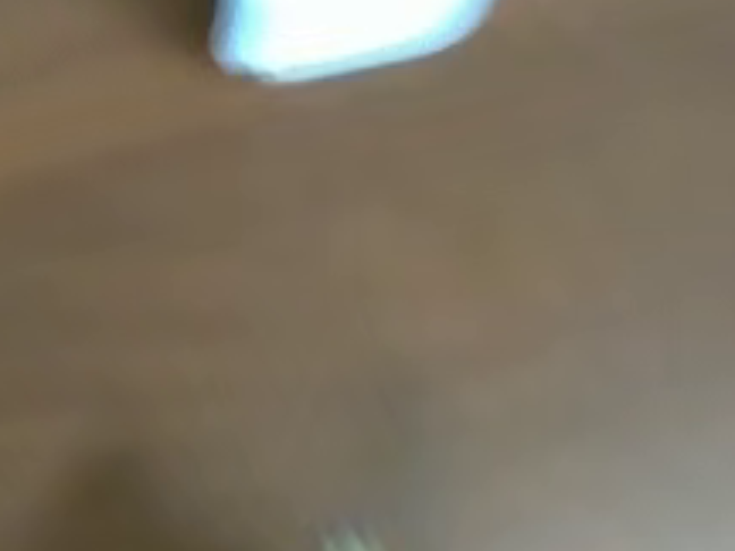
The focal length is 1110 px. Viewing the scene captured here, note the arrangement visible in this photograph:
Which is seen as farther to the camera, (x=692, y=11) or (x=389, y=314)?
(x=692, y=11)

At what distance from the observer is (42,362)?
366mm

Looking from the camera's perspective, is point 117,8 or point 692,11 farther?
point 692,11

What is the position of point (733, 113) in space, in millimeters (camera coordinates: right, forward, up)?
(146, 477, 66)

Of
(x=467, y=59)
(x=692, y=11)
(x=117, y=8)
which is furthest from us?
(x=692, y=11)

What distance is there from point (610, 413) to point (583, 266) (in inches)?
2.20

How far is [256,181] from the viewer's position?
0.406 meters

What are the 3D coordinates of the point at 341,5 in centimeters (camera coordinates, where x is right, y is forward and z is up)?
(-1.0, 37.8, 9.2)

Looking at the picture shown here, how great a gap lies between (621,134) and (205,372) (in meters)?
0.195

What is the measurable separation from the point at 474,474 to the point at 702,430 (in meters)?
0.093

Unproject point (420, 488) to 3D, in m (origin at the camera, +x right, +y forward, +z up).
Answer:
(0.017, 0.396, -0.074)

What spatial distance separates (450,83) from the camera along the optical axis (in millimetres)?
441

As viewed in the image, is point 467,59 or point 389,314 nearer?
point 389,314

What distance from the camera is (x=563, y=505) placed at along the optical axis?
41.1 cm

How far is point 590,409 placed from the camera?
424 mm

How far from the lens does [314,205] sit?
1.347 feet

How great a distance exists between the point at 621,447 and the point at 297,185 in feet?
0.499

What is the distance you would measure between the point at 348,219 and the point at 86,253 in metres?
0.098

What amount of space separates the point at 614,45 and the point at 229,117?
0.165 meters

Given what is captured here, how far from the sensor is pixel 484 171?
435 millimetres

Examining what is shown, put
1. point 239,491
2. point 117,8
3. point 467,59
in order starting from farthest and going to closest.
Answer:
point 467,59 → point 117,8 → point 239,491

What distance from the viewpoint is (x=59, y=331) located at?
37.0cm

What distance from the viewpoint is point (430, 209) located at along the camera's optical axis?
42.5cm
